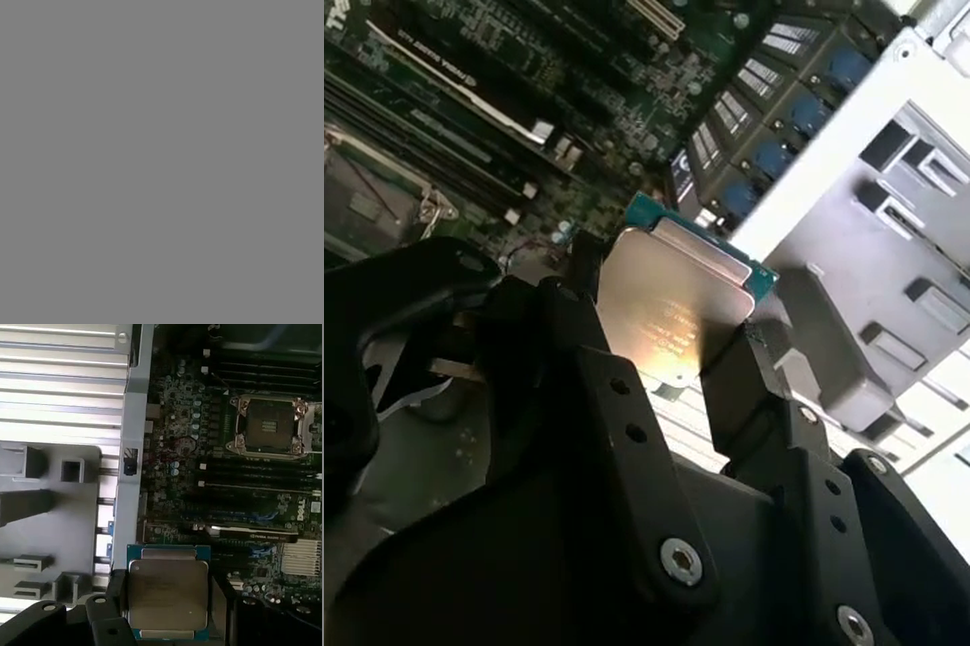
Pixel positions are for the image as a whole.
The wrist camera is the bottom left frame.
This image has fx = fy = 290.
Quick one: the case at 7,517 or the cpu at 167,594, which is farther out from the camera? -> the case
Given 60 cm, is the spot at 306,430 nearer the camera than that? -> yes
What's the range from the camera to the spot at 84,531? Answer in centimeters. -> about 37.4 cm
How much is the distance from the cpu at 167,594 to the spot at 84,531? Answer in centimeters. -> about 24.3 cm
